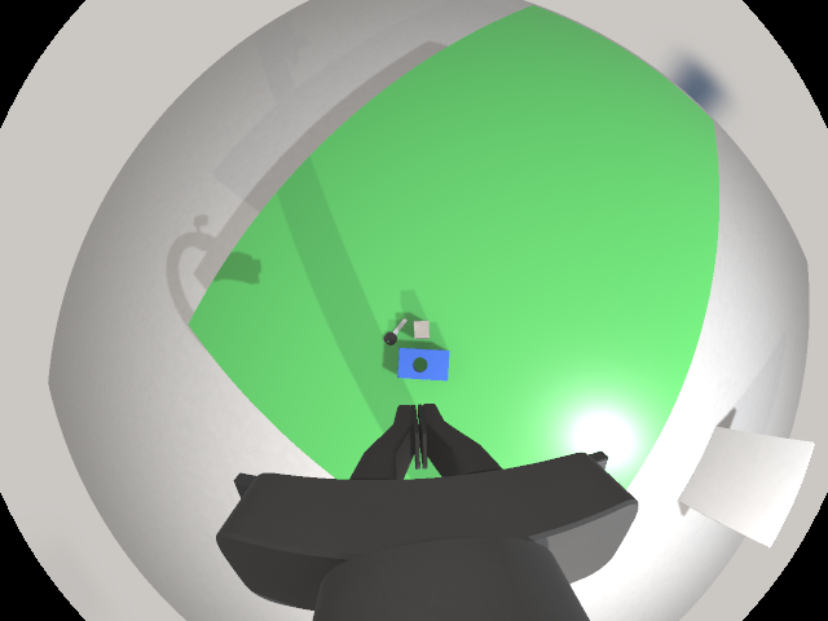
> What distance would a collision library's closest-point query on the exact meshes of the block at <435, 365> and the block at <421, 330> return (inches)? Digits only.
0.6
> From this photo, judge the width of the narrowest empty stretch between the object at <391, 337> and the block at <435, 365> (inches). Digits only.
0.5
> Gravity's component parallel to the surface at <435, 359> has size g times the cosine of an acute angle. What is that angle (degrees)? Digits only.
90
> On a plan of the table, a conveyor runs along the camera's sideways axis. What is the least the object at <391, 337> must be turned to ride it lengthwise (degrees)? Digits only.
51
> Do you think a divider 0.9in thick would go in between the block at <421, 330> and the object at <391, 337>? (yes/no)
No
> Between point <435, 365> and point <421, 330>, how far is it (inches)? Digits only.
2.3
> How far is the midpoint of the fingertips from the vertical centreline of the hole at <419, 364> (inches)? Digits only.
0.9
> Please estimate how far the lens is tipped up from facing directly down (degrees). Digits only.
10
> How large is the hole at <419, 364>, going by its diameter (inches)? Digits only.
0.9
